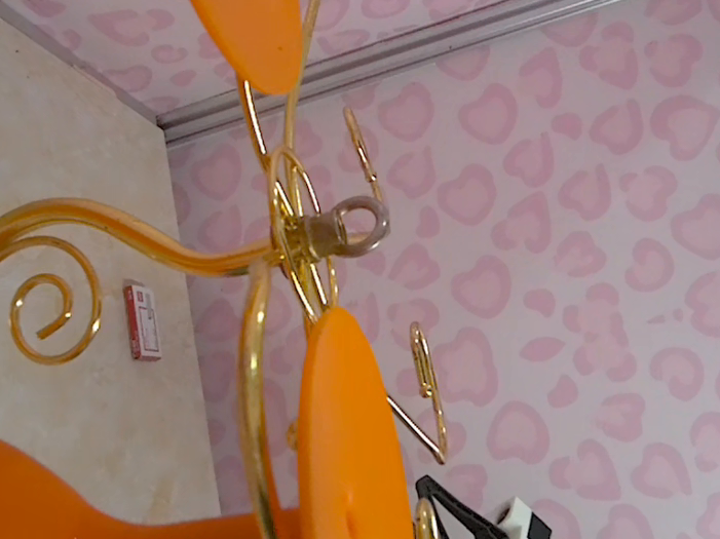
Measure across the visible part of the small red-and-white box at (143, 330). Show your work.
Actual span ≈ 7.4 cm
Endpoints: (137, 283), (147, 360)
Span in the image = √((147 - 137)² + (360 - 283)²) = 78 px
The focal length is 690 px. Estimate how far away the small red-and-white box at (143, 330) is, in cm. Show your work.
Depth = focal length × actual span / span in the image = 690 × 7.4 / 78 = 65.5 cm
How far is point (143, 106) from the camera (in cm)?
82.9
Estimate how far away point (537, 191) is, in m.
0.834
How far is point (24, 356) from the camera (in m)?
0.541
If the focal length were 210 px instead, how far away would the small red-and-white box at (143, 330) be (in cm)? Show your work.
Depth = focal length × actual span / span in the image = 210 × 7.4 / 78 = 19.9 cm
